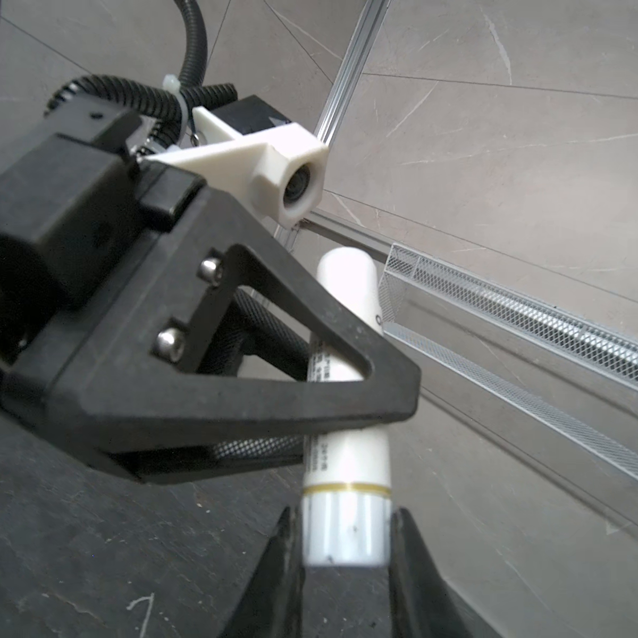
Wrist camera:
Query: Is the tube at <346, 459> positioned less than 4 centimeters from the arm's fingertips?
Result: yes
